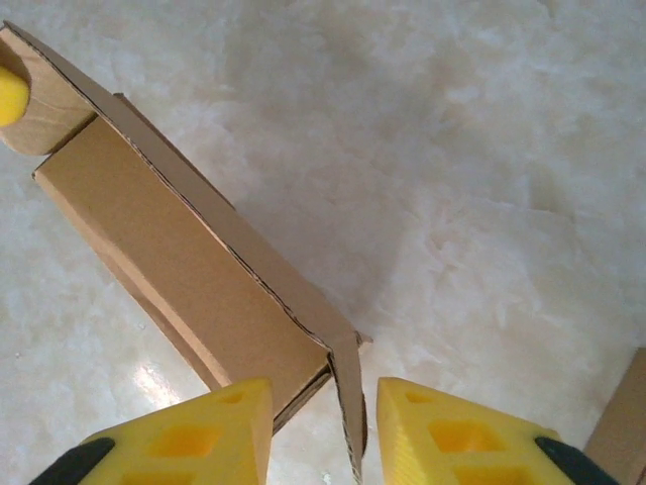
the paper box near (193, 263) z distance from camera = 150 mm
depth to the surface at (474, 465) = 58 mm
the surface at (6, 251) distance from the surface at (197, 319) = 298 mm
the surface at (73, 285) depth value = 323 mm
closer one (the surface at (197, 319), the surface at (6, 251)) = the surface at (197, 319)
